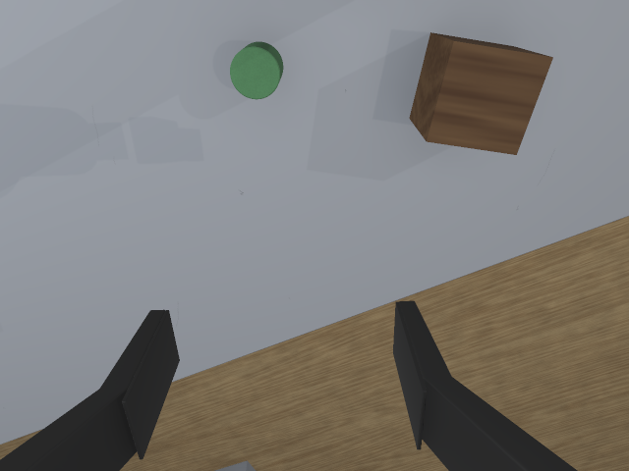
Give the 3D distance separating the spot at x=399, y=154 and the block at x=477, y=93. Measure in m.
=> about 0.073 meters
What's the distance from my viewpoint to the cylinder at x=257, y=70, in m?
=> about 0.239 meters
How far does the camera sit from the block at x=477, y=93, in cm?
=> about 22.3 centimeters
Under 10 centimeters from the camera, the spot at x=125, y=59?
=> no
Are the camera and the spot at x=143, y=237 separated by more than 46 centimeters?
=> no
